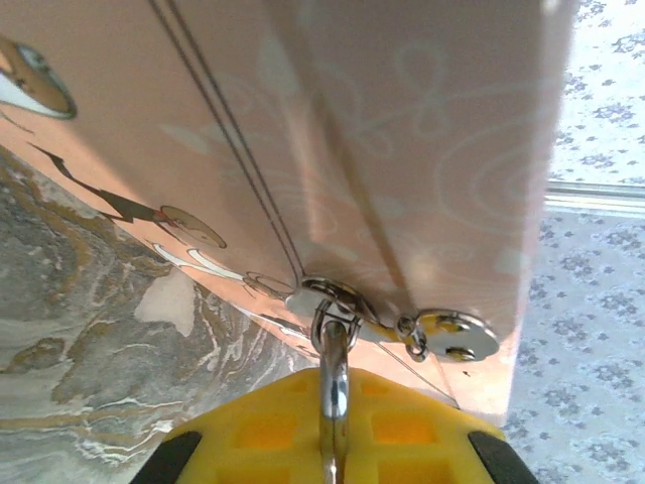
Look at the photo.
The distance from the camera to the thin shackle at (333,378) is 0.07 metres.
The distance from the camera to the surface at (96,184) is 0.07 metres.
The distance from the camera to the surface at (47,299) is 0.08 metres.
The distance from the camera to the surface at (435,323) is 0.07 metres.
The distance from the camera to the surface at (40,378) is 0.08 metres.
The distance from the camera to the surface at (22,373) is 0.08 metres.
